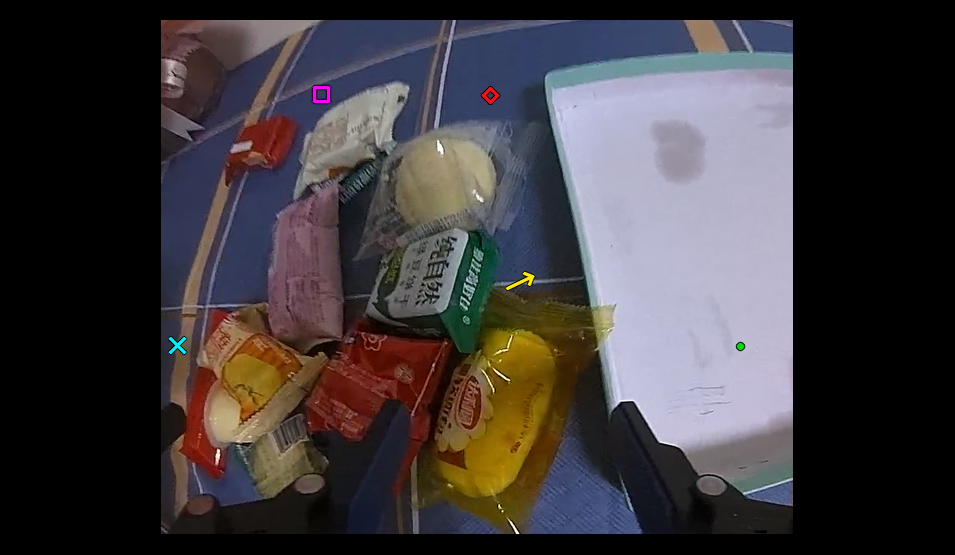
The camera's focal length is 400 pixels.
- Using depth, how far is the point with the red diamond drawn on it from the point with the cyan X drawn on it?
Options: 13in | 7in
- 13in
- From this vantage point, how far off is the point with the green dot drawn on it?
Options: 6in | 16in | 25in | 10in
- 6in
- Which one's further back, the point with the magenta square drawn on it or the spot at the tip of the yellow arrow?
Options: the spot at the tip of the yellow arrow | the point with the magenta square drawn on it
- the point with the magenta square drawn on it
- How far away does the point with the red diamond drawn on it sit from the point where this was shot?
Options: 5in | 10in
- 10in
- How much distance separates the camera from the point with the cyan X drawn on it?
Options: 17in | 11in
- 11in
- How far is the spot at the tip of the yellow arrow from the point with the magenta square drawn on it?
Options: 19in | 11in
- 11in
